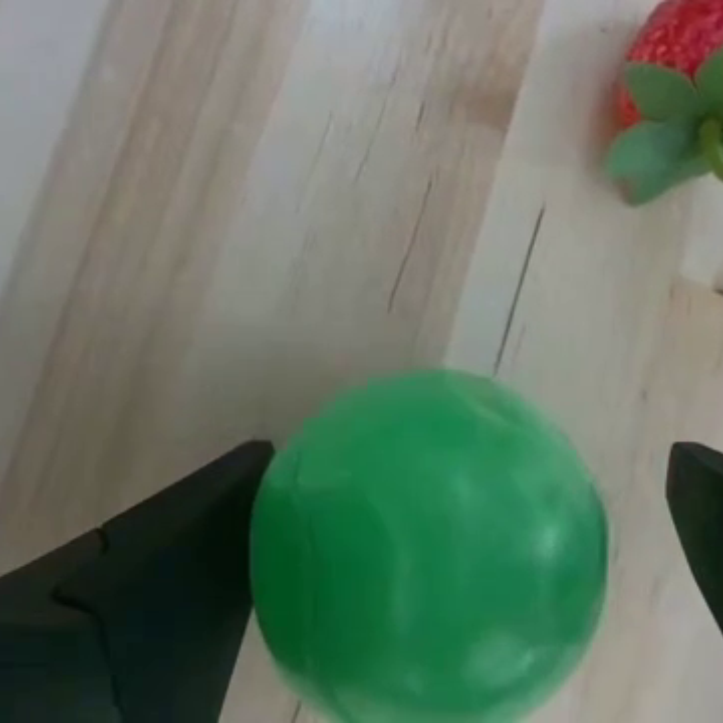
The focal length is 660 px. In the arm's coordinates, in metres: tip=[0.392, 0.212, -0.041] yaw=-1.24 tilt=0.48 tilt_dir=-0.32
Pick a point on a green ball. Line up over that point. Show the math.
Green ball: pixel (430, 543)
Spot straight below the gripper: (493, 472)
Error right in the image ~ -0.020 m
Error up in the image ~ -0.003 m
Image right, in the arm's axes = (cos(yaw), sin(yaw)) = (cos(-1.24), sin(-1.24)) = (0.325, -0.946)
Image up, in the arm's axes = (-sin(yaw), cos(yaw)) = (0.946, 0.325)
Move = error right * image right + error up * image up = -0.020 * (0.325, -0.946) + (-0.003) * (0.946, 0.325) = (-0.009, 0.018) m
Target = tip + move = (0.392, 0.212) + (-0.009, 0.018) = (0.383, 0.230) m
Distance to move = sqrt((-0.009)**2 + 0.018**2) = 0.02012 m
Lined up before moving (within 0.02 m)? 0.02012 >= 0.02, so no
